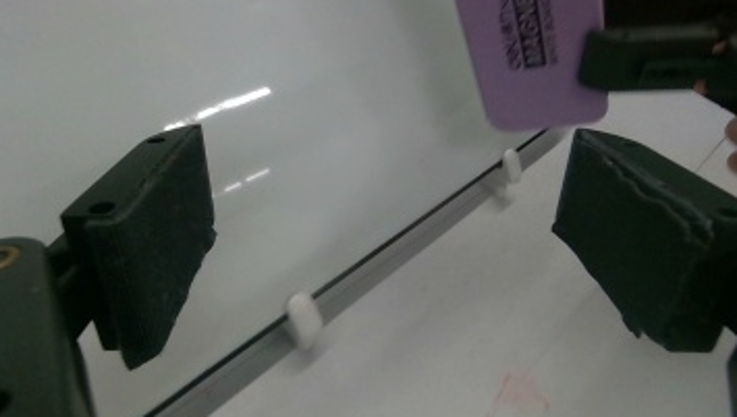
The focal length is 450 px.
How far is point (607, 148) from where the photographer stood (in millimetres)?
89

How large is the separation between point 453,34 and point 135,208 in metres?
0.222

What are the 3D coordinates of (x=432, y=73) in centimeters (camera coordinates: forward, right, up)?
(24.3, 3.5, 7.3)

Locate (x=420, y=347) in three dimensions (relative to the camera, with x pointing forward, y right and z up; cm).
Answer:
(23.2, 2.6, -7.1)

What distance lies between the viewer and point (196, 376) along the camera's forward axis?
176mm

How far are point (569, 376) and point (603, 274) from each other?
0.181 metres

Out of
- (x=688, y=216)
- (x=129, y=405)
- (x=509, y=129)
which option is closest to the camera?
(x=688, y=216)

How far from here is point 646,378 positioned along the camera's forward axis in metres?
0.250

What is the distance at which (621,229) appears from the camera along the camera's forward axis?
8.4 cm

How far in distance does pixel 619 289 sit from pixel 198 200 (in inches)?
3.31

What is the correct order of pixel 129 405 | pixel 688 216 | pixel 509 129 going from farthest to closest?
pixel 509 129
pixel 129 405
pixel 688 216

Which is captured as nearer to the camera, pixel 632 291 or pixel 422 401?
pixel 632 291

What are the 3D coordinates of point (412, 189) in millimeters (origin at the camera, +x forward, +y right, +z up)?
(241, 23, 10)

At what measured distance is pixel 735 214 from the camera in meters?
0.070

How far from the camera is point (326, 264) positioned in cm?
21.1

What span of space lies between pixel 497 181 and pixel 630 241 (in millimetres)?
241

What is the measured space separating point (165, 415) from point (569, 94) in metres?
0.216

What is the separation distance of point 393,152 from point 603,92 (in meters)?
0.097

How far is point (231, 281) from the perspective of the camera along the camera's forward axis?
0.181 meters

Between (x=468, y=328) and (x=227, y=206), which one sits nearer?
(x=227, y=206)

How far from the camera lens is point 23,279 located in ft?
0.201

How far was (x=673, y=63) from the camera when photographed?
0.537ft

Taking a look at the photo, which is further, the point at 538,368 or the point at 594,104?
the point at 538,368
